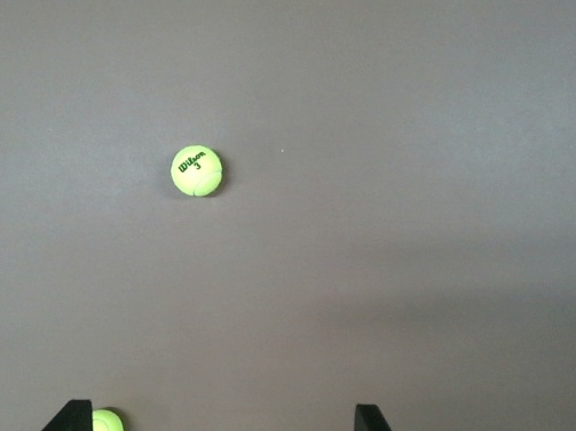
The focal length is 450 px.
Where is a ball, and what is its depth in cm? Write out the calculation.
Position in the image: (196, 165)
Endpoints: (196, 145), (196, 196)
Span in the image = 196 - 145 = 51 px
Physical span: about 6.6 cm
Depth = focal length * physical span / span in the image = 450 * 6.6 / 51 = 58.2 cm
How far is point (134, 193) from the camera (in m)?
0.65
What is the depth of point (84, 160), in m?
0.65
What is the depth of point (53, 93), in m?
0.63
